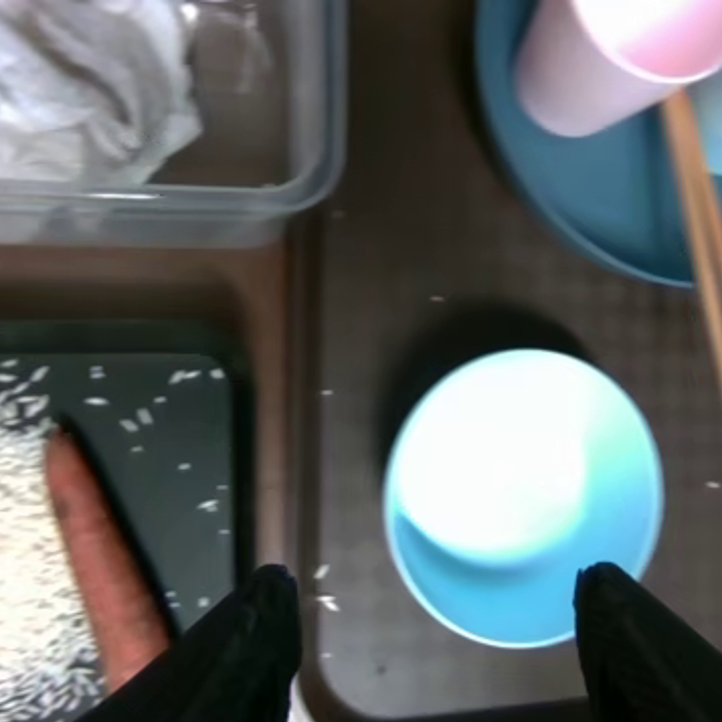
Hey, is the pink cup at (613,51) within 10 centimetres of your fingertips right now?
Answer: no
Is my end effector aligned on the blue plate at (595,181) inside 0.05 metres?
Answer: no
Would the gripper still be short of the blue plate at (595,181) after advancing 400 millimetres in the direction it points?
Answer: no
